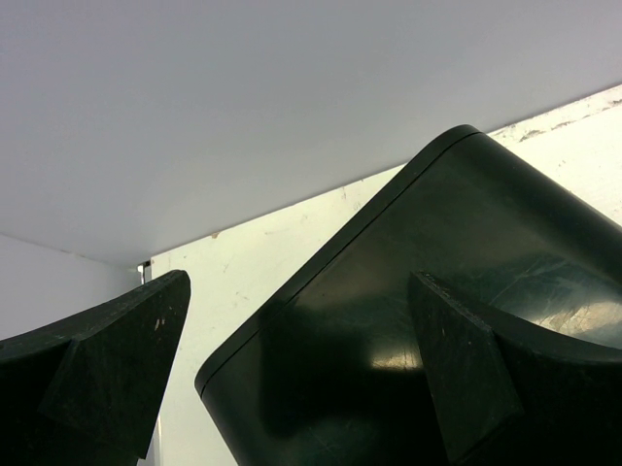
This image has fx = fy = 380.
Compute the depth of the point at column 26, row 231 in camera coordinates. Use m. No need to be exact. 0.34
Tell me if the point at column 444, row 430 is nearer to the camera than 0.2 m. Return a boolean. True
In terms of distance from the camera, does the point at column 75, row 378 exceed the point at column 152, row 100? Return a boolean. False
What's the spatial distance between the point at column 26, row 231 and the point at column 132, row 155 in m? No need to be exact. 0.15
Quick one: the point at column 353, row 372 or the point at column 132, row 155, which is farther out from the camera? point at column 132, row 155
Camera-to-point at column 278, row 200 range in m? No need to be exact. 0.37
Distance from the point at column 353, row 372 to the point at column 278, row 200 in m? No need to be exact. 0.24
Judging from the image, how far is the point at column 152, row 100 from the point at column 444, row 430 in m? No need to be exact. 0.23
